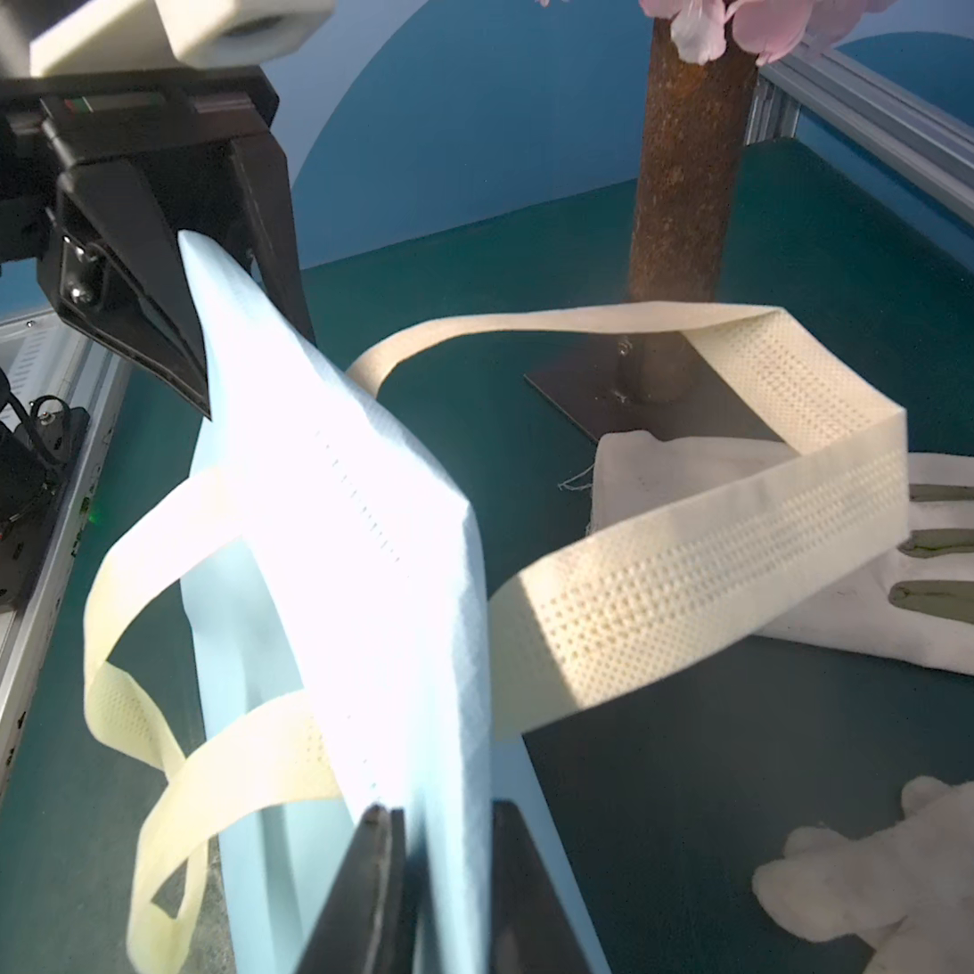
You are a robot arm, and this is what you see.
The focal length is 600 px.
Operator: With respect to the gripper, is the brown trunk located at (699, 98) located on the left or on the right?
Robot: right
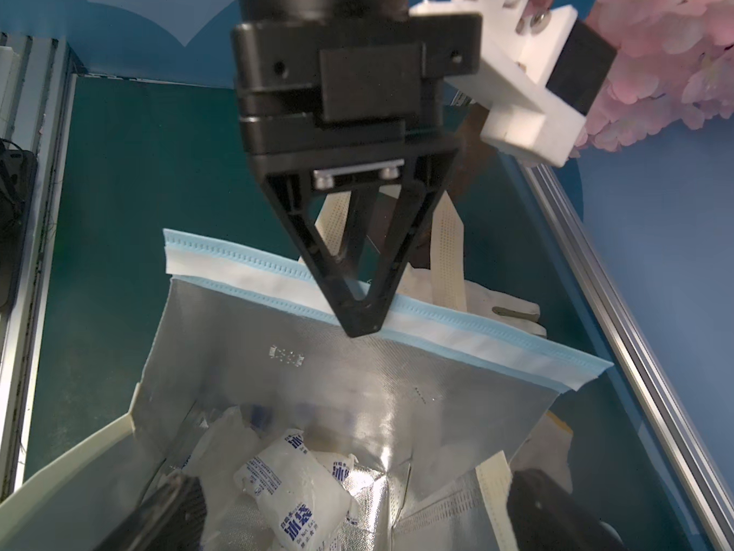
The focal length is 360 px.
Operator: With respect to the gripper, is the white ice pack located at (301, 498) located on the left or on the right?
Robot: left
